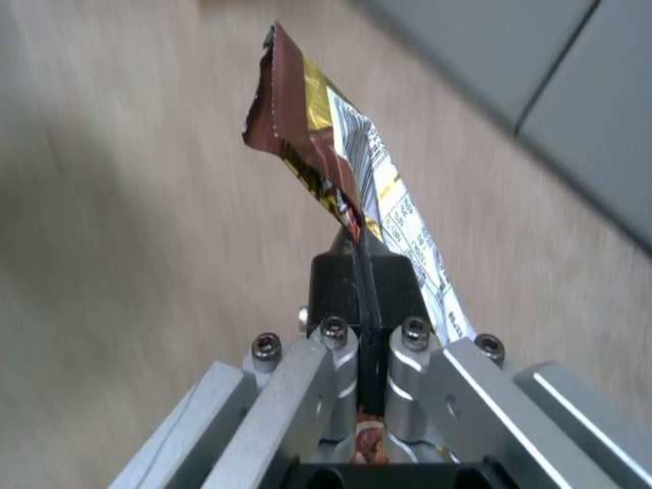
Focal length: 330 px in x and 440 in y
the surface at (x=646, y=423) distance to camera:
0.47 m.
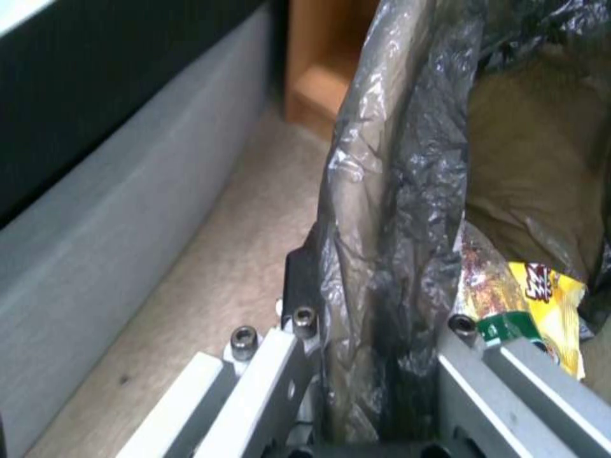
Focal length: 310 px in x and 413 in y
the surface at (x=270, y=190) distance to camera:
0.53 m.
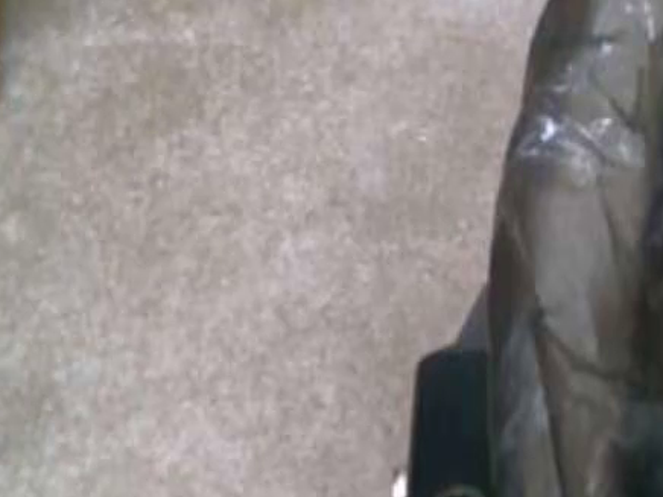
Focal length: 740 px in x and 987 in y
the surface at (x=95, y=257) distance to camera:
0.56 m.
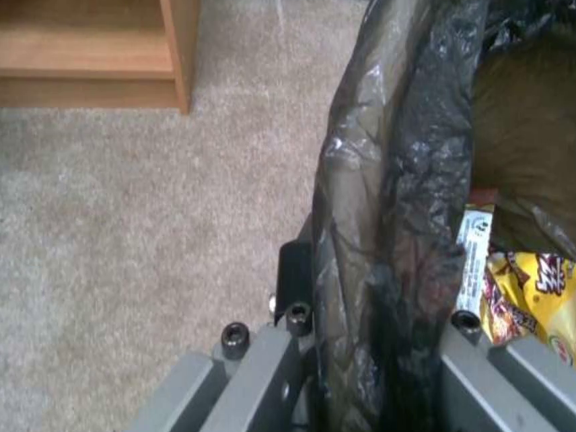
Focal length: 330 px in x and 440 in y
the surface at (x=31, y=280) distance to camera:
0.47 m.
